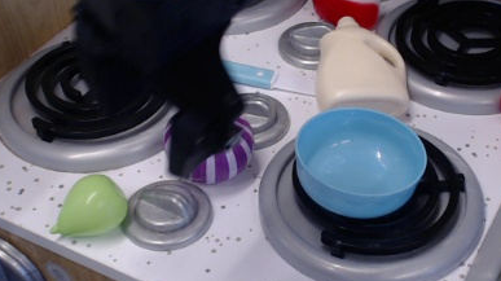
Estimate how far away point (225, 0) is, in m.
0.33
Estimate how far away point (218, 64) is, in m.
0.33
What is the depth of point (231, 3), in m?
0.34
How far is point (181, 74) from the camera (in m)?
0.33
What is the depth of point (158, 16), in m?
0.30
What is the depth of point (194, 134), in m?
0.33
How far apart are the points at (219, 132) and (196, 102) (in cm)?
1.6
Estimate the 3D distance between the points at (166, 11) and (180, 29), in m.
0.02
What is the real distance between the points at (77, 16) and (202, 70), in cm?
7.0
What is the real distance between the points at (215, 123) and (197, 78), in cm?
2.2
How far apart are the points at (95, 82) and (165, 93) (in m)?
0.05
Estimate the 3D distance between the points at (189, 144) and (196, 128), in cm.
1.1
